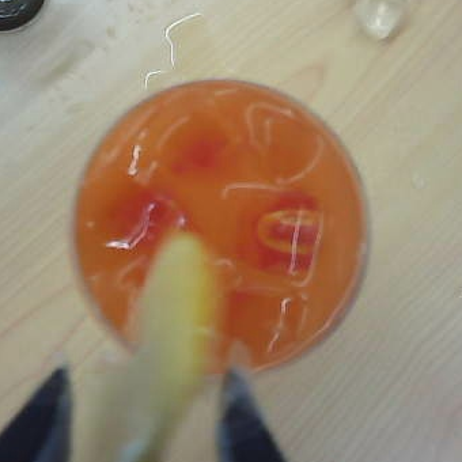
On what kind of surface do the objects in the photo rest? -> A light wood-grain surface
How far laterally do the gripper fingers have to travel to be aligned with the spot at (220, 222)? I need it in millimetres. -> Right: 12 millimeters.
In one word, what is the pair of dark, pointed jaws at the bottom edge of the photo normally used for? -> Gripping
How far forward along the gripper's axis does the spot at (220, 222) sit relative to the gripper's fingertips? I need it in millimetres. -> ~51 millimeters.
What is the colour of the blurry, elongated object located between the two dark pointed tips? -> Pale yellow
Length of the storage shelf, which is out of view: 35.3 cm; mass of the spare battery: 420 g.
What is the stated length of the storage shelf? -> The stated length of the storage shelf is 35.3 cm.
